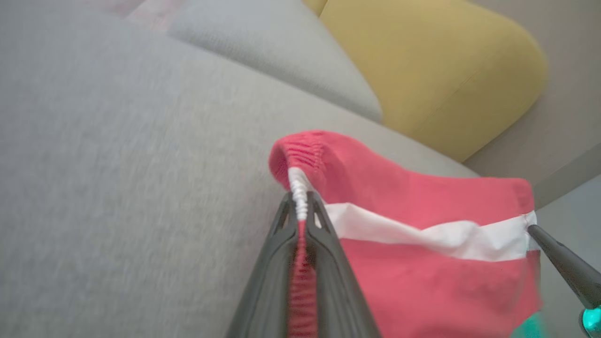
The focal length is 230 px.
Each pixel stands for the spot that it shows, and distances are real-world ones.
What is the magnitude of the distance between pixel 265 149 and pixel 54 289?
0.469ft

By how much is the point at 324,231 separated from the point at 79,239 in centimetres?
10.5

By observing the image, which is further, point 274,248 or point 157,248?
point 157,248

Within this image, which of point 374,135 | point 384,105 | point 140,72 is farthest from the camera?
point 384,105

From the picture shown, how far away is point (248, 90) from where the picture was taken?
247mm

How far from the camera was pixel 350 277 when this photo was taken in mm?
64

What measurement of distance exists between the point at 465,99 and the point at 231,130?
0.62 metres

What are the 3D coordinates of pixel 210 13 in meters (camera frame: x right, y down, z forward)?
(-0.179, -0.332, 0.449)

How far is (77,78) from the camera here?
0.15 m

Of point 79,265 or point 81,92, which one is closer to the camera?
point 79,265

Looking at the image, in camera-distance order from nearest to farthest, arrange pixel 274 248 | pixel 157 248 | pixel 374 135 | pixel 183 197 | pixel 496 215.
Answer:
1. pixel 274 248
2. pixel 157 248
3. pixel 183 197
4. pixel 496 215
5. pixel 374 135

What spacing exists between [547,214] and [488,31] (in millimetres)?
617

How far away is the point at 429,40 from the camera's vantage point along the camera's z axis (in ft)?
2.04

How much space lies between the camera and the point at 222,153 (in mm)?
165

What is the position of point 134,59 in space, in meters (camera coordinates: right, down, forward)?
(-0.143, -0.103, 0.192)

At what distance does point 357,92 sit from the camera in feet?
1.95

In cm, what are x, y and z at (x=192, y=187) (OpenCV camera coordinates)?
(-6.4, 0.5, 13.6)

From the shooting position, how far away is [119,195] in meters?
0.11

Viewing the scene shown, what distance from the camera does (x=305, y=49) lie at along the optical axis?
55.4 cm

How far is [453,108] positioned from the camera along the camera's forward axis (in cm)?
57.9

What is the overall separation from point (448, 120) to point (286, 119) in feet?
1.82

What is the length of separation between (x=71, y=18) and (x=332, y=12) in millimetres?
1265

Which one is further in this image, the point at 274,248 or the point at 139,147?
the point at 139,147
